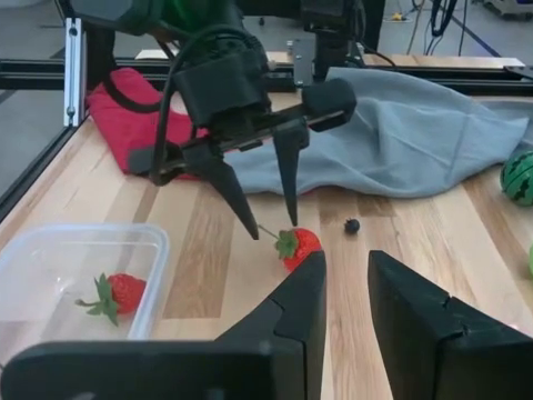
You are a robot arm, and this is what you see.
- Based on this wrist cam shot, is the dark green striped melon ball left of where the TCP is now?
- nope
- Give the horizontal offset in the image from the fingertips to the grey cloth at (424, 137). No need to be exact. Tell me briefly.
- Best guess: 130 millimeters right.
- How far forward must the end effector still travel before its fingertips come level with the grey cloth? No need to be exact. Tell me briefly.
- That'd be 364 millimeters.
- Quick one: depth of the dark green striped melon ball? No need to be exact. Tell me briefly.
- It's 371 millimeters away.
